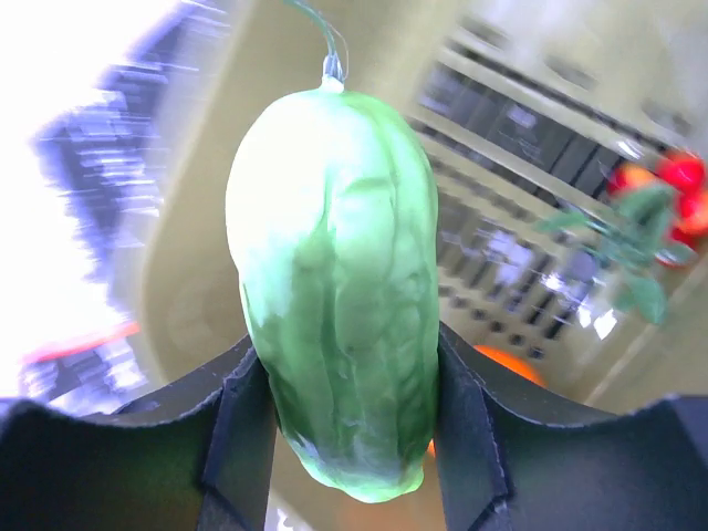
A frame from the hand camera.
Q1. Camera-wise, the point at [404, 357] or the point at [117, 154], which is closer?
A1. the point at [404, 357]

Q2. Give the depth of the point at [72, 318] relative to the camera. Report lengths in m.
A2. 0.498m

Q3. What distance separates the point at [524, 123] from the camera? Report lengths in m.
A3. 0.295m

